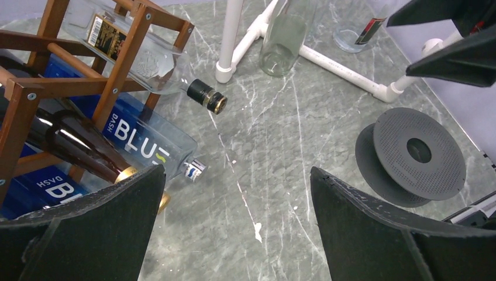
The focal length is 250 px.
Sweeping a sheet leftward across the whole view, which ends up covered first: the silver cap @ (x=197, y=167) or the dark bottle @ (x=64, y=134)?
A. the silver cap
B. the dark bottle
A
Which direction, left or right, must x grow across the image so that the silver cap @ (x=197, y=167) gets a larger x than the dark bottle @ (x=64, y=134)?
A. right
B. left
A
